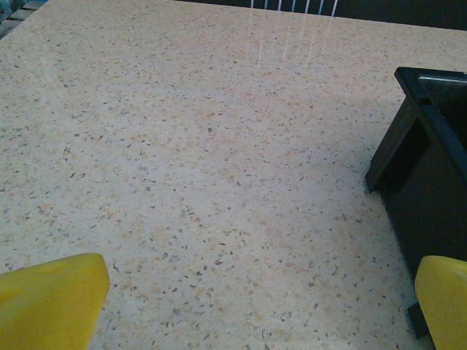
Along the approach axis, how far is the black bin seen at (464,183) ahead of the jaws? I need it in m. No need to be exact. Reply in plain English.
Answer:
Projected onto the approach axis, the distance from the fingertips to the black bin seen at (464,183) comes to 0.05 m.
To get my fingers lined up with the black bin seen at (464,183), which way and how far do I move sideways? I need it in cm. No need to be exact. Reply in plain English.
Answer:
The sideways correction needed to align the end effector with the black bin seen at (464,183) is 9 cm to the right.
